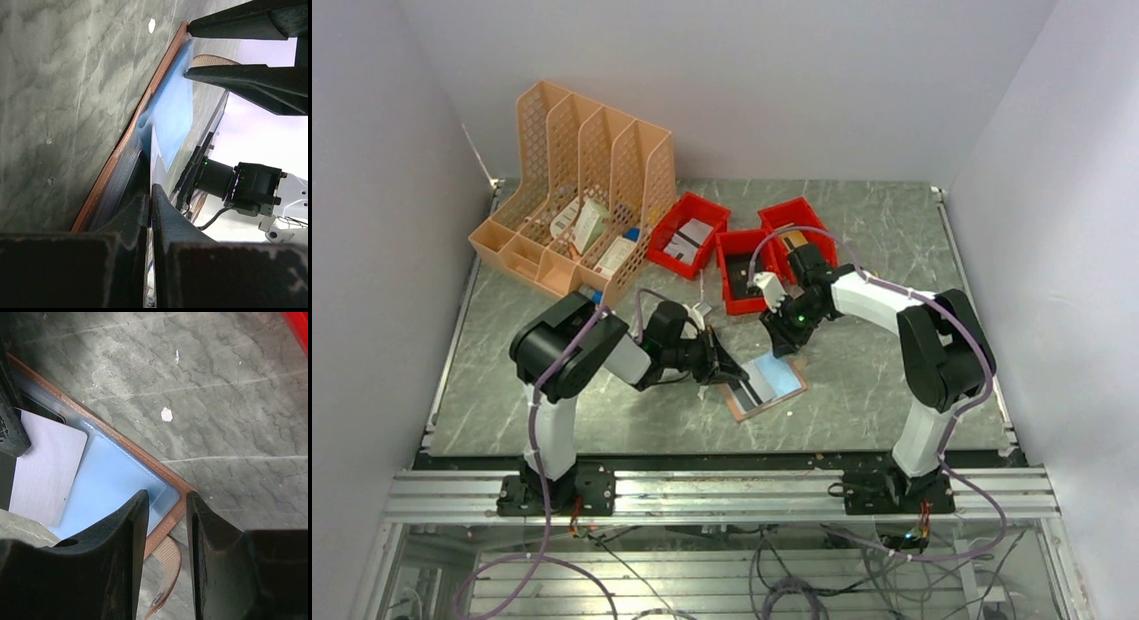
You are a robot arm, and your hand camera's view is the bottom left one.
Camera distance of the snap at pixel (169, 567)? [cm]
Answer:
I'd say 17.7 cm.
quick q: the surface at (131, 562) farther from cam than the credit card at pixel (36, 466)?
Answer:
no
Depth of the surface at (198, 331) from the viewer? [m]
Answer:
Depth: 0.117 m.
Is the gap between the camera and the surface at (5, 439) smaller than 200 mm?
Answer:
yes
